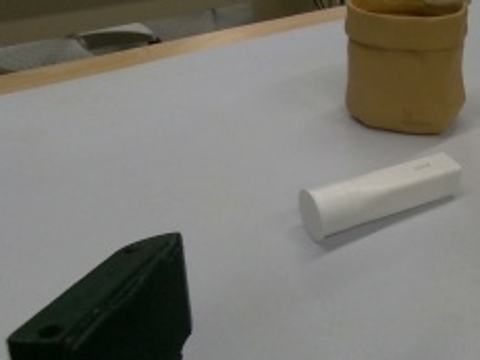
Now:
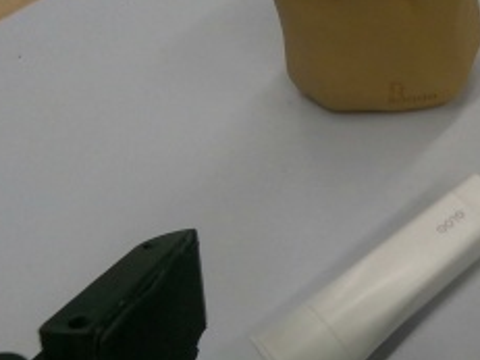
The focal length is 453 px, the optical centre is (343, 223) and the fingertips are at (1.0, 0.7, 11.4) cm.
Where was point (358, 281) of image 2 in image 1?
[365, 180]
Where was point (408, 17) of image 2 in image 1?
[418, 72]
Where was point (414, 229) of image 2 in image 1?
[401, 166]
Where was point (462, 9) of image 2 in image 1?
[450, 73]
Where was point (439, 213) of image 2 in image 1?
[417, 162]
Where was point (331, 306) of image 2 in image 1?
[349, 185]
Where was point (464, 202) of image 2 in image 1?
[432, 161]
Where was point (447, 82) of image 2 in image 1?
[438, 117]
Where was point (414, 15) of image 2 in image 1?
[422, 71]
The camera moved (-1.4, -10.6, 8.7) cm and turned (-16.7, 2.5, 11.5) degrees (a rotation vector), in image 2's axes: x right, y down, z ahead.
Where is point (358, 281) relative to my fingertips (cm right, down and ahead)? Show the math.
In image 1: (365, 180)
Lens distortion: small
Corrected for the turn = (365, 180) rotated by (16.7, -2.5, -11.5) degrees = (322, 38)
Shift in y = 38 - 281 = -243 px
Pixels from centre = 38 - 223 = -185 px
Depth = (focal length · move down - pixels from centre · move ahead) / shift = (453 · (-10.6) - (-185) · 8.7) / (-243) = (-4801.8 - (-1609.5)) / (-243) = -3192.3 / (-243) = 13.1 cm
Right of the camera = (x - centre x) · depth / focal length = (358 - 343) · 13.1 / 453 = 0.4 cm
Down from the camera = (y - centre y) · depth / focal length = (281 - 223) · 13.1 / 453 = 1.7 cm
Offset = (right, down, depth) - fingertips = (0.4, 1.7, 13.1) - (1.0, 0.7, 11.4) = (-0.6, 1.0, 1.7) cm
Between the fingers? maybe
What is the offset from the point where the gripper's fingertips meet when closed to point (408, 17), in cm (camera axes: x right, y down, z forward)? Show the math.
In image 1: (418, 72)
Lens distortion: small
Corrected for the turn = (418, 72) rotated by (16.7, -2.5, -11.5) degrees = (357, -106)
Shift in y = -106 - 17 = -123 px
Pixels from centre = -106 - 223 = -329 px
Depth = (focal length · move down - pixels from centre · move ahead) / shift = (453 · (-10.6) - (-329) · 8.7) / (-123) = (-4801.8 - (-2862.3)) / (-123) = -1939.5 / (-123) = 15.8 cm
Right of the camera = (x - centre x) · depth / focal length = (408 - 343) · 15.8 / 453 = 2.3 cm
Down from the camera = (y - centre y) · depth / focal length = (17 - 223) · 15.8 / 453 = -7.2 cm
Offset = (right, down, depth) - fingertips = (2.3, -7.2, 15.8) - (1.0, 0.7, 11.4) = (1.3, -7.9, 4.4) cm
Between the fingers? no
